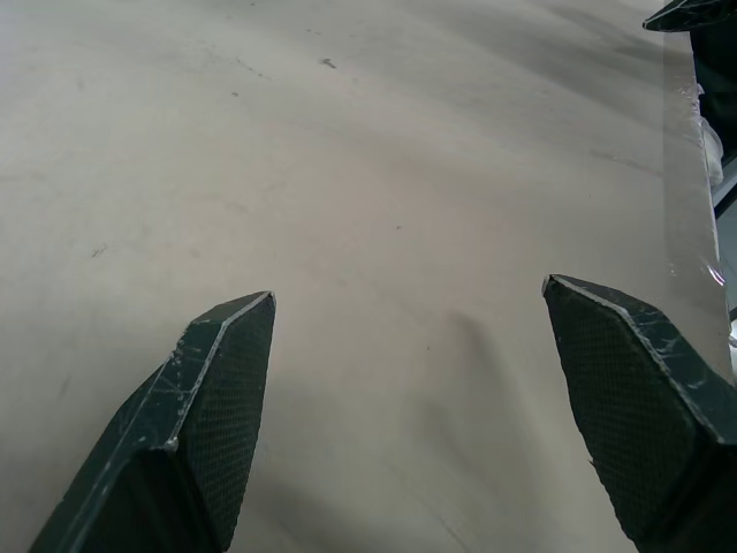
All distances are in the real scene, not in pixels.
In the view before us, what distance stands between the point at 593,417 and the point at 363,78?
6.47 inches

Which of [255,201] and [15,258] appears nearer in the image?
[15,258]

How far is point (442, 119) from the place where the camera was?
18.6 cm

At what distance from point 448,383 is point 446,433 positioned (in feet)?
0.042

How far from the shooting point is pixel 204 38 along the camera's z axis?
190 mm

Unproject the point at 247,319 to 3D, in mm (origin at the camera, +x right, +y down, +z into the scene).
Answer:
(-22, 8, 82)

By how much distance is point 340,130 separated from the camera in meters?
0.167

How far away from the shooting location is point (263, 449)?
0.093m

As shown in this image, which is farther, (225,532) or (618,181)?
(618,181)

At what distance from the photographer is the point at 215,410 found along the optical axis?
6.7 cm

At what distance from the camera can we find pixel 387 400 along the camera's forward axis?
106 millimetres

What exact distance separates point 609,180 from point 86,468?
197 mm

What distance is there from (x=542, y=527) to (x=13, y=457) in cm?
10.6

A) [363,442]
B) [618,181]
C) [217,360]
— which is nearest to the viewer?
[217,360]

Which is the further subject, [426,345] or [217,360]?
[426,345]

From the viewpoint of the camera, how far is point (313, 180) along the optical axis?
5.82 inches

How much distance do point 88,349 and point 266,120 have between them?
10.0 cm

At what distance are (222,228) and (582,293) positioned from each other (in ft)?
0.307

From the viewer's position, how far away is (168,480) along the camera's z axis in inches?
2.27

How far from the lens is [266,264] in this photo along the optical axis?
0.124 m

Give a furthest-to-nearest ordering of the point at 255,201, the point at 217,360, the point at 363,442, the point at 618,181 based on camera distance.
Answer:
the point at 618,181 > the point at 255,201 > the point at 363,442 > the point at 217,360

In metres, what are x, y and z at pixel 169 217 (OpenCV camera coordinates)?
(-0.056, -0.017, 0.127)

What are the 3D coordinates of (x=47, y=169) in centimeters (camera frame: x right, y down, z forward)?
(-9.2, -3.1, 12.9)
